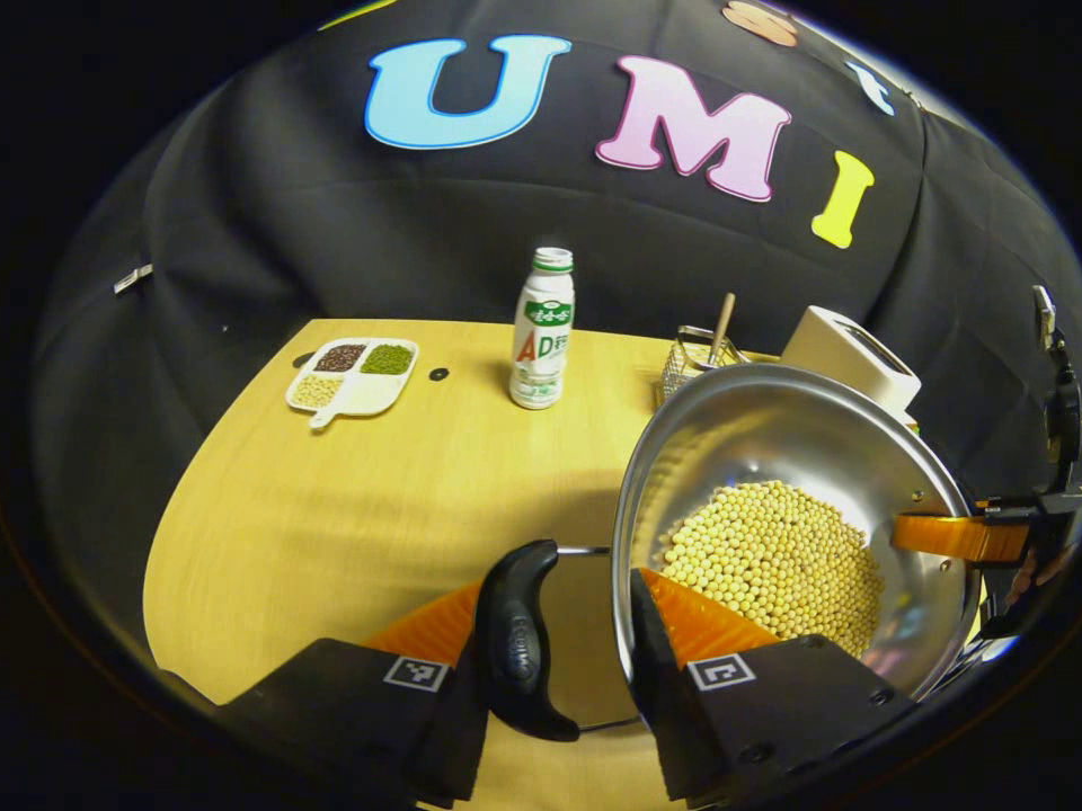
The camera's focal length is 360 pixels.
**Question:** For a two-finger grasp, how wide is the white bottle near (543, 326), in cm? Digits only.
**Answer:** 5.9

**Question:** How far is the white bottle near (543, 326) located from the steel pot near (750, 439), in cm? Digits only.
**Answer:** 23.4

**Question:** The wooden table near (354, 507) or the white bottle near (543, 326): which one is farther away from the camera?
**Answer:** white bottle

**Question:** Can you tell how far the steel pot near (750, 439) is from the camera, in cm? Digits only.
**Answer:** 22.3

